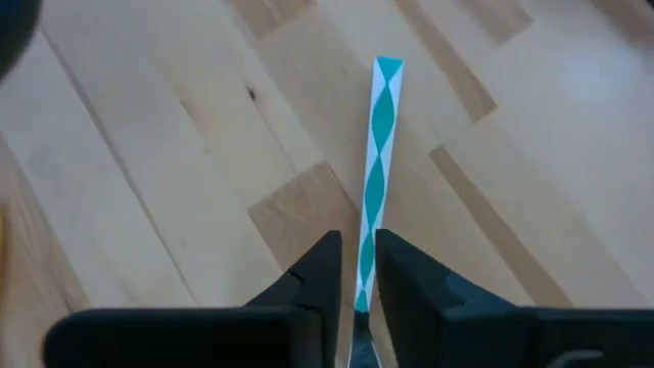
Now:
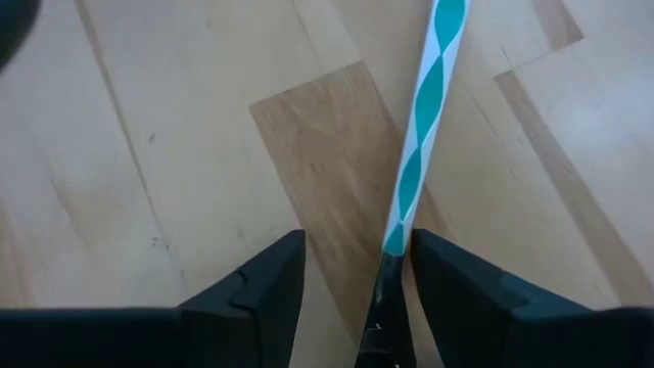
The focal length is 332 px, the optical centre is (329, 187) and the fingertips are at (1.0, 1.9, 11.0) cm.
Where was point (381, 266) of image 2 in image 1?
[355, 320]
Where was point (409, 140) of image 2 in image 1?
[363, 225]
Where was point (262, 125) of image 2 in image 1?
[258, 223]
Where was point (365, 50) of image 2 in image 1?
[326, 150]
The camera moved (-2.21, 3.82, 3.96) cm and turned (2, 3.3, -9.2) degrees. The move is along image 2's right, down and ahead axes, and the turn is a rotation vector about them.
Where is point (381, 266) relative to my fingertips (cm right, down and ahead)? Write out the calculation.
Same point in image 1: (355, 320)
Lens distortion: small
Corrected for the turn = (355, 320) rotated by (-2, -3.3, 9.2) degrees = (313, 334)
Parallax in x = 313 - 381 = -68 px
Pixels from centre = 313 - 329 = -16 px
Depth = (focal length * move right - pixels from centre * move ahead) / parallax = (332 * (-2.21) - (-16) * 3.96) / (-68) = (-733.72 - (-63.36)) / (-68) = -670.36 / (-68) = 9.9 cm
Right of the camera = (x - centre x) * depth / focal length = (381 - 329) * 9.9 / 332 = 1.6 cm
Down from the camera = (y - centre y) * depth / focal length = (266 - 187) * 9.9 / 332 = 2.4 cm
Offset = (right, down, depth) - fingertips = (1.6, 2.4, 9.9) - (1.0, 1.9, 11.0) = (0.6, 0.5, -1.1) cm
Between the fingers? yes
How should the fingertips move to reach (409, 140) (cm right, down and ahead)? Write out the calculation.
Same point in image 1: (363, 225)
Lens distortion: small
Corrected for the turn = (363, 225) rotated by (-2, -3.3, 9.2) degrees = (337, 240)
Parallax in y = 240 - 140 = 100 px
Pixels from centre = 240 - 187 = 53 px
Depth = (focal length * move down - pixels from centre * move ahead) / parallax = (332 * 3.82 - 53 * 3.96) / 100 = (1268.24 - 209.88) / 100 = 1058.36 / 100 = 10.6 cm
Right of the camera = (x - centre x) * depth / focal length = (409 - 329) * 10.6 / 332 = 2.6 cm
Down from the camera = (y - centre y) * depth / focal length = (140 - 187) * 10.6 / 332 = -1.5 cm
Offset = (right, down, depth) - fingertips = (2.6, -1.5, 10.6) - (1.0, 1.9, 11.0) = (1.6, -3.4, -0.4) cm
Between the fingers? no
